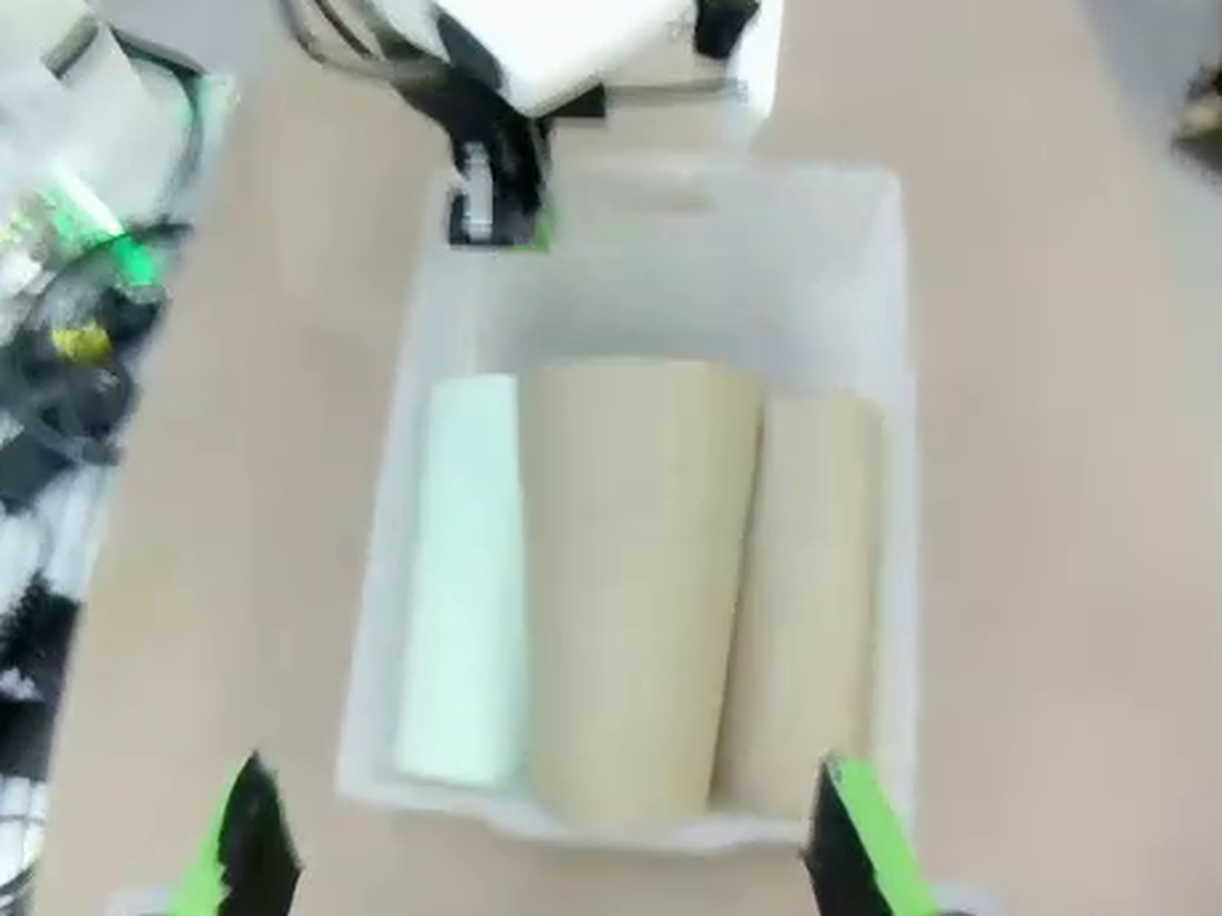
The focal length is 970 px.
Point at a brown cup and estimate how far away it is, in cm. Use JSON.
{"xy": [642, 576], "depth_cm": 30.0}
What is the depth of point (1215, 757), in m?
0.358
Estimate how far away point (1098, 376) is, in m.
0.437
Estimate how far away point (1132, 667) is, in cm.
38.2
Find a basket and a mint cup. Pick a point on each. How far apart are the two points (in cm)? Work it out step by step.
Basket: pixel (898, 352), depth ≈ 36.8 cm
Mint cup: pixel (472, 576), depth ≈ 36.0 cm
Offset in the image plane ≈ 19.0 cm
Depth offset = 36.8 - 36.0 = 0.8 cm
Total distance = √(offset in the image plane² + depth offset²) = √(19.0² + 0.8²) = 19.0 cm
